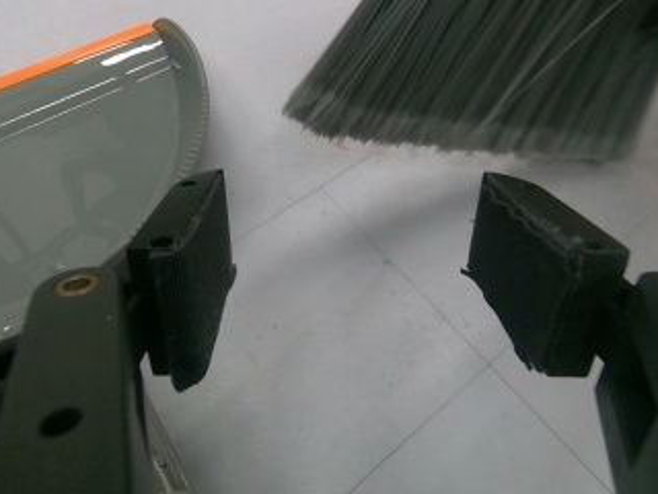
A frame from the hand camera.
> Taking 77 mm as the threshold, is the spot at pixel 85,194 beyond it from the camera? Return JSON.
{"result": true}
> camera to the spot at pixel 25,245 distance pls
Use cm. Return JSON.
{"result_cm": 16.9}
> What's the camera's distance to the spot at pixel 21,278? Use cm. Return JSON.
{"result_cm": 16.2}
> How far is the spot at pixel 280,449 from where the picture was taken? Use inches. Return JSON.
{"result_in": 5.4}
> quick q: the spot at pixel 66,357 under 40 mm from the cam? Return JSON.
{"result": false}
